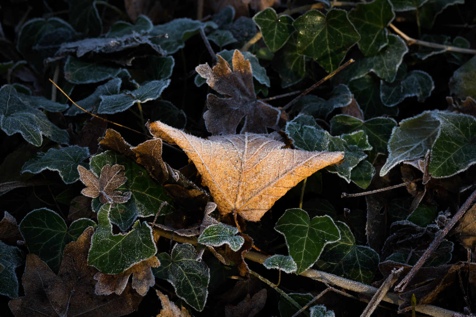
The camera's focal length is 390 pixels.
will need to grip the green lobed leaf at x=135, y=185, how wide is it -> 2.3 inches
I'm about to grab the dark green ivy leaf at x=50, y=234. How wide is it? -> 2.1 inches
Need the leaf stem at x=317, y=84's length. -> 3.0 inches
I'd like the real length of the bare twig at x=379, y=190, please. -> 2.4 inches
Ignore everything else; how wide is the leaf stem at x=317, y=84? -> 0.1 inches
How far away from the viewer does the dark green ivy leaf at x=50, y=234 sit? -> 10.9 inches
